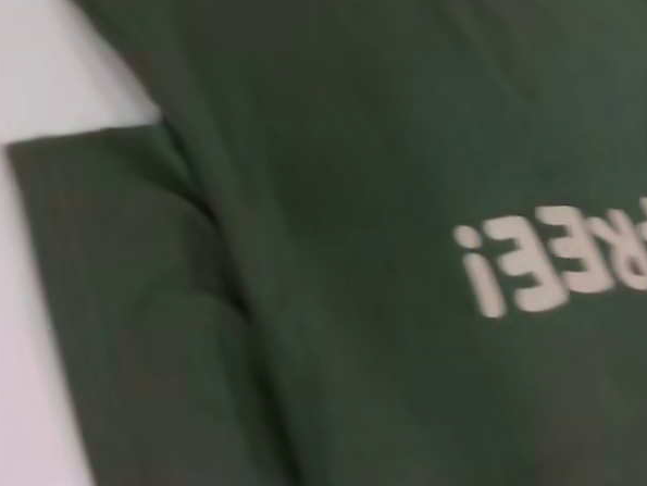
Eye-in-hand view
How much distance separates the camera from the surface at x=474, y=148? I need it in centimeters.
38.0 cm

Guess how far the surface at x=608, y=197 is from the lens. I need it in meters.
0.414 m

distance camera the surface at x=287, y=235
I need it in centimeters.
30.1 cm

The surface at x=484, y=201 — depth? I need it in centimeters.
36.6 cm

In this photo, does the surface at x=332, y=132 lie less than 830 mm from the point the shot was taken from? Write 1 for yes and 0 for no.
1

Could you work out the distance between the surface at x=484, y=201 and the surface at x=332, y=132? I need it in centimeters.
9.4 cm

